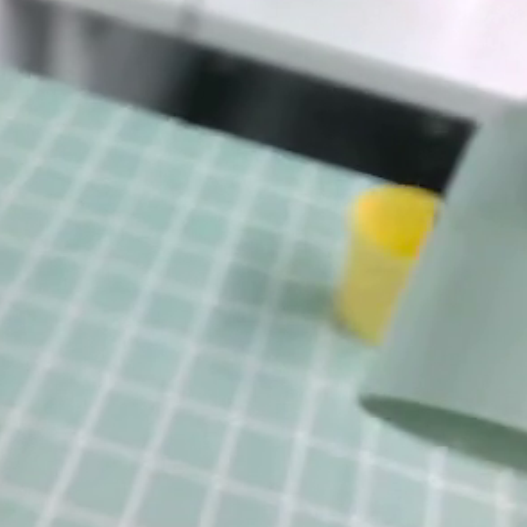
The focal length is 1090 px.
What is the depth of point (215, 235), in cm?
76.4
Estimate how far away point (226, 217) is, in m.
0.783
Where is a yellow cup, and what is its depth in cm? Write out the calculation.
Pixel: (386, 255)
Edges: (344, 325), (405, 185)
Apparent size = √((405 − 344)² + (325 − 185)²) = 153 px
Real size ≈ 9.9 cm
Depth = focal length × real size / apparent size = 1090 × 9.9 / 153 = 70.5 cm
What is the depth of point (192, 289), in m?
0.714
